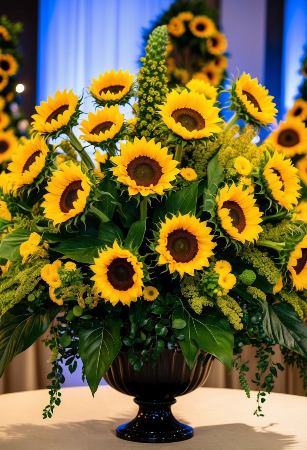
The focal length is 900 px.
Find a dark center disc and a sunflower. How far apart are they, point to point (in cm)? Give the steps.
Dark center disc: pixel (144, 171), depth ≈ 183.2 cm
Sunflower: pixel (144, 167), depth ≈ 183.5 cm
Difference across the image ≈ 0.8 cm
Depth difference = 183.5 − 183.2 = 0.3 cm
Total distance = √(difference across the image² + depth difference²) = √(0.8² + 0.3²) = 0.9 cm
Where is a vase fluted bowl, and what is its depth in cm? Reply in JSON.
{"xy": [156, 395], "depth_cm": 195.7}
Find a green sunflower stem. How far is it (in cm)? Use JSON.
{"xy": [80, 150], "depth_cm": 199.4}
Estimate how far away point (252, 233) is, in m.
1.839
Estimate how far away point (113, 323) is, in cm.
184.5
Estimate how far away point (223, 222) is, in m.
1.808
